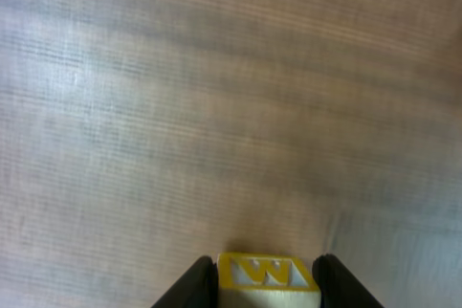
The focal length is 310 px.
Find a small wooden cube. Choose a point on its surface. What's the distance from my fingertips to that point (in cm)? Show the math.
Where the fingertips would meet: pixel (266, 272), depth ≈ 9.5 cm
Small wooden cube: pixel (269, 303), depth ≈ 8.2 cm
Forward = object depth − fingertip depth = 8.2 − 9.5 = -1.3 cm
Right of the fingertips ≈ 0.1 cm
Down from the fingertips ≈ 0.4 cm
Total distance = √(forward² + right² + down²) = √((-1.3)² + 0.1² + 0.4²) = 1.4 cm
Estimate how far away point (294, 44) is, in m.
0.115
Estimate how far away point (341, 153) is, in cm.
11.9
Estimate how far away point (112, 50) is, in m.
0.109
